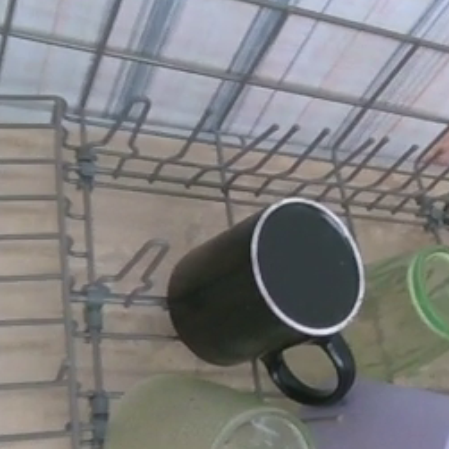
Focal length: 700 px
Since the glossy black mug won't move, the green tumbler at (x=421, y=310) must go to the left in the image to meet it.
direction to move the green tumbler to reach the dish rack at (x=40, y=211), left or right: left
The dish rack at (x=40, y=211) is the target; the vertical direction the green tumbler needs to travel in the image is up.
Toward the glossy black mug, the dish rack at (x=40, y=211) must move in the image in this vertical direction: down.
